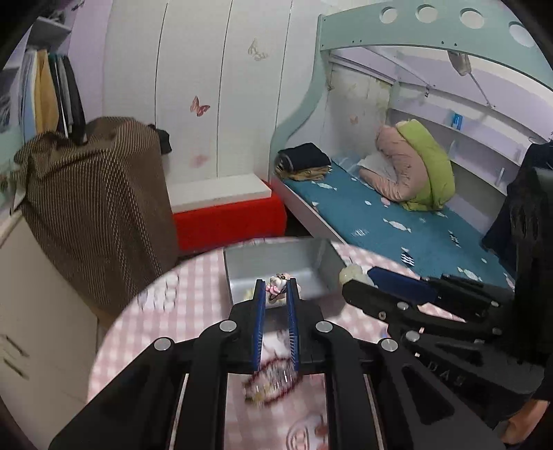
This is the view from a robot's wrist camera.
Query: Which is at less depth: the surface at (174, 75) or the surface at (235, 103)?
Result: the surface at (174, 75)
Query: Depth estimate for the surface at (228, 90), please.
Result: approximately 110.4 centimetres
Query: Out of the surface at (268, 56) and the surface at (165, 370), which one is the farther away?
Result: the surface at (268, 56)
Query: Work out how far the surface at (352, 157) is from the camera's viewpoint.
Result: approximately 173.8 centimetres
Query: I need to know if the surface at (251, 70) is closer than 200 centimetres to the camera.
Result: yes
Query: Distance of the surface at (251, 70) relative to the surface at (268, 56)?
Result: approximately 15.9 centimetres
